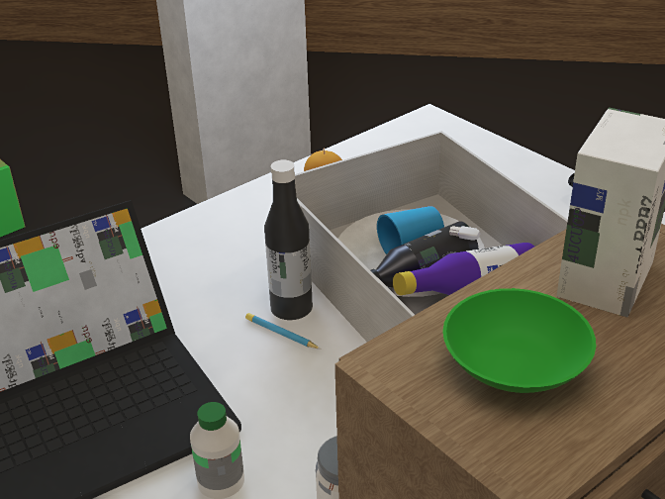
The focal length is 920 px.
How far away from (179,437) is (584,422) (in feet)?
1.80

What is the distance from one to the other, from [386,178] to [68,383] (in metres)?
0.59

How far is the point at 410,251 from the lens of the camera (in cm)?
128.7

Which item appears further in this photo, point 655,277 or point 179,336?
point 179,336

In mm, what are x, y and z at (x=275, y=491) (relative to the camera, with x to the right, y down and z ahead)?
(-64, 273, 1040)

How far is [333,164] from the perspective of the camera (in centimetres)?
140.1

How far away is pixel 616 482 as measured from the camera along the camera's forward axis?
0.68m

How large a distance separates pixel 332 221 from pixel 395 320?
349 mm

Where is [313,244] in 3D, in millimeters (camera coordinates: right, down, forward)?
(-27, -8, 1310)

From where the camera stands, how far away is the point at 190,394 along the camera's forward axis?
3.786 feet

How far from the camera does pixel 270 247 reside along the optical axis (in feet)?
4.02

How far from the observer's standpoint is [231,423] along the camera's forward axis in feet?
3.30

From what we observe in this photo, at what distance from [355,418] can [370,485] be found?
0.07 meters

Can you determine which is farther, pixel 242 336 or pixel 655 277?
pixel 242 336

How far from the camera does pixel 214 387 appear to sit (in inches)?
45.80

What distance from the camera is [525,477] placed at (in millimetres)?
663
